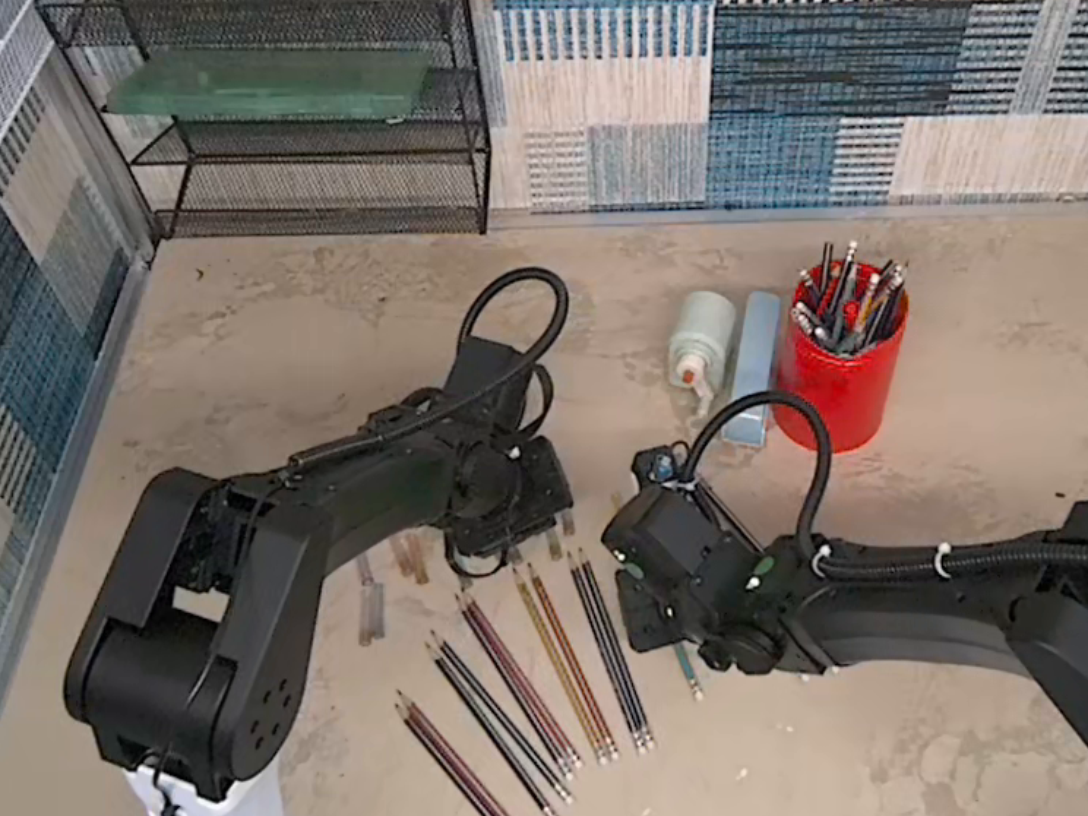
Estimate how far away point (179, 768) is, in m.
0.511
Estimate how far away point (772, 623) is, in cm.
66.9
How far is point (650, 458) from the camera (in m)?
0.867
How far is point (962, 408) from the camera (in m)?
1.065
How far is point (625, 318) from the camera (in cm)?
114.5
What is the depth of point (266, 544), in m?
0.516
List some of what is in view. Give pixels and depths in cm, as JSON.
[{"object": "black white striped pencil", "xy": [451, 677], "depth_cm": 90.3}, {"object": "red striped pencil", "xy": [435, 733], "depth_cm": 87.2}, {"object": "yellow striped pencil", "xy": [524, 585], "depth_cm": 95.3}, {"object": "pencils in red cup", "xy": [844, 304], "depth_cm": 97.2}]
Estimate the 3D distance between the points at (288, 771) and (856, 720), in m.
0.445
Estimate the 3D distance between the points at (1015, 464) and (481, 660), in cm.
51.7
